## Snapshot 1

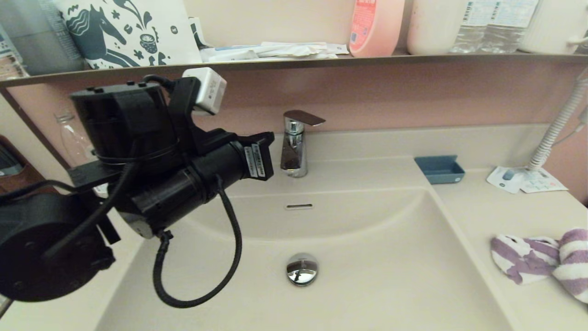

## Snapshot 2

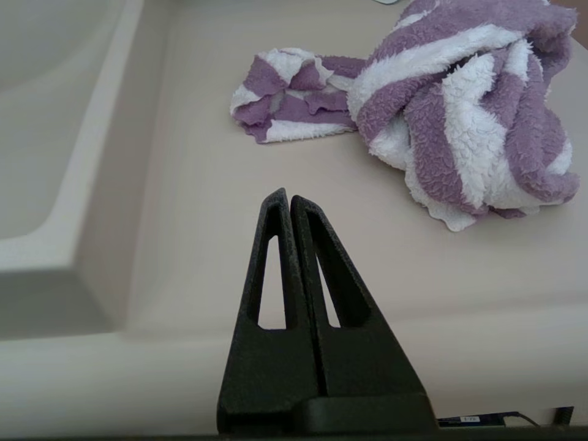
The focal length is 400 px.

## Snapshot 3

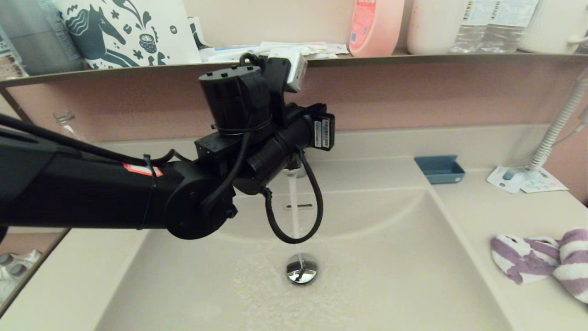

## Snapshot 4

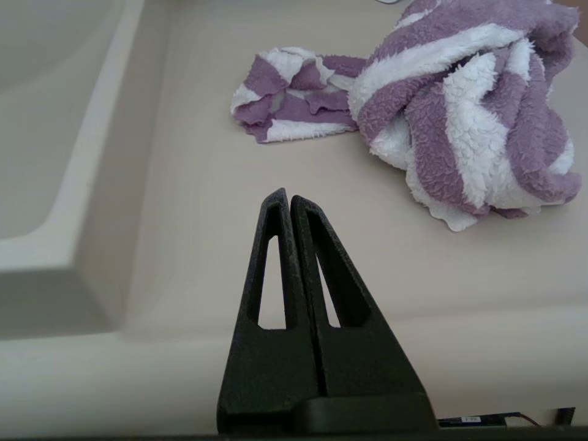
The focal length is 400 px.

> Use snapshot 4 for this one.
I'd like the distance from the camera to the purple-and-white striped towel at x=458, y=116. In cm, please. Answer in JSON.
{"value_cm": 20.0}
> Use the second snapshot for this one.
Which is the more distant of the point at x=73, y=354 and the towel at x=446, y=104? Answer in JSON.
{"value": "towel at x=446, y=104"}
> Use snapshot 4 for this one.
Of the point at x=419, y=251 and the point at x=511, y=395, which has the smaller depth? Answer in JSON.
{"value": "point at x=511, y=395"}
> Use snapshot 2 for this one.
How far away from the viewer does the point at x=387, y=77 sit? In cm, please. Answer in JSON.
{"value_cm": 23.1}
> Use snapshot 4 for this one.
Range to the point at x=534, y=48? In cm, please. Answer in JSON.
{"value_cm": 23.6}
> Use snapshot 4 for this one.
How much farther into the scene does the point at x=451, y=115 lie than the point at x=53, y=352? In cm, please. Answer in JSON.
{"value_cm": 2.9}
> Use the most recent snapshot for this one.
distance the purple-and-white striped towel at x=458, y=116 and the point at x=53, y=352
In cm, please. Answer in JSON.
{"value_cm": 22.5}
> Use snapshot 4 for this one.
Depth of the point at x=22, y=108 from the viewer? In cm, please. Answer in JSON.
{"value_cm": 35.3}
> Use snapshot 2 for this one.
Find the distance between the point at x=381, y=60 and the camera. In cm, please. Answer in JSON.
{"value_cm": 23.9}
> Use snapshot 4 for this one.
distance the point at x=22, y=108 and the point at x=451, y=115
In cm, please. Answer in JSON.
{"value_cm": 37.3}
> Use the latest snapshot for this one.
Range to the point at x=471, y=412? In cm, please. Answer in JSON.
{"value_cm": 19.0}
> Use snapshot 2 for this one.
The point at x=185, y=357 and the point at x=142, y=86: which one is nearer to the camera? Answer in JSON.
{"value": "point at x=185, y=357"}
